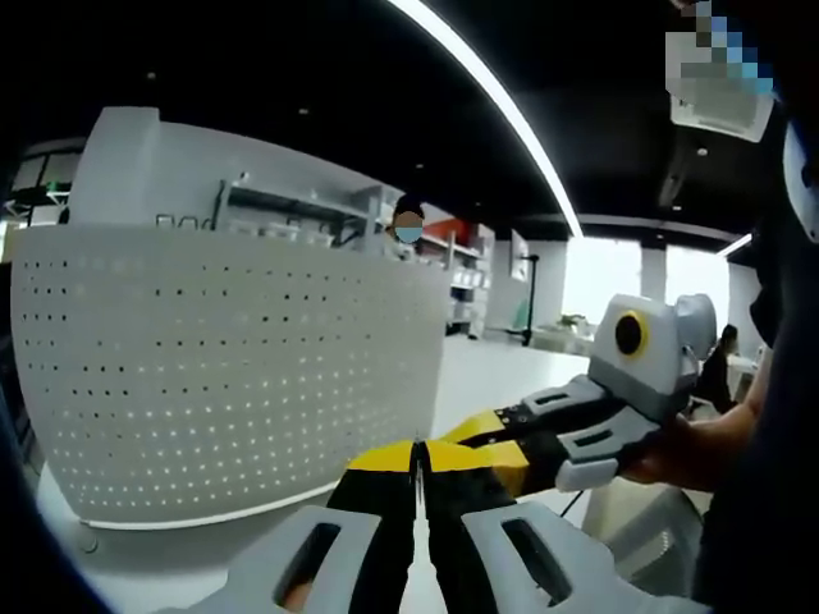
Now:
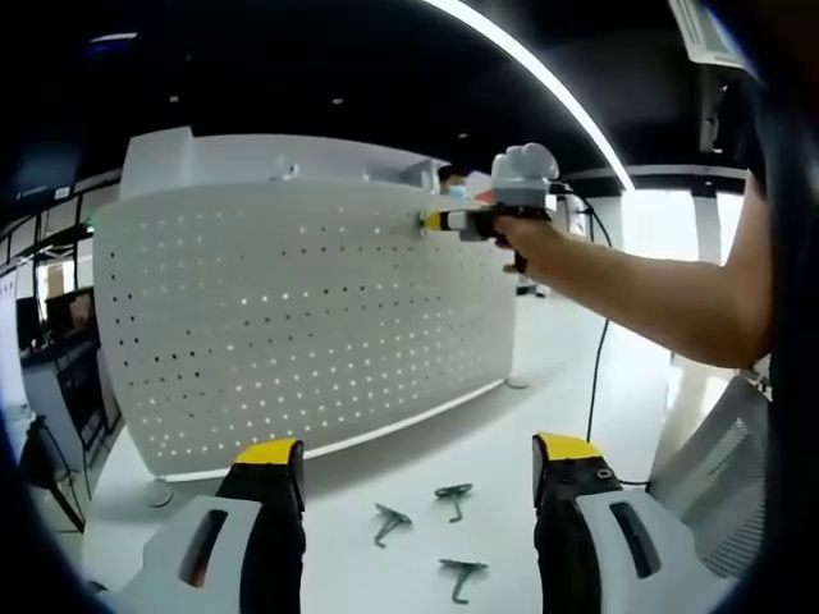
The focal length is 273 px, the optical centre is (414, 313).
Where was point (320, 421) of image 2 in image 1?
[237, 475]
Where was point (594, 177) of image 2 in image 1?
[542, 221]
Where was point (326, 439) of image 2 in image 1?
[244, 490]
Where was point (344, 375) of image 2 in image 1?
[262, 430]
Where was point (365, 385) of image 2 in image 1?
[283, 441]
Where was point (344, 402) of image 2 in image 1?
[262, 457]
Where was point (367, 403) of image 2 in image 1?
[285, 460]
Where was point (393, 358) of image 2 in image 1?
[313, 415]
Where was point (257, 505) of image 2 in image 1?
on the gripper
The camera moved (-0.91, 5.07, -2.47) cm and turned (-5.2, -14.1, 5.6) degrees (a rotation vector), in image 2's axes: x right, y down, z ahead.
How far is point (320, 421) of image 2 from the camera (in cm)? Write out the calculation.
Match in image 1: (237, 475)
Lens distortion: too large to triangulate
Estimated depth ≈ 34.1 cm
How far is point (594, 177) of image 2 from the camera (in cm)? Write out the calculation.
Match in image 1: (542, 221)
Lens distortion: too large to triangulate
Estimated depth ≈ 364.8 cm
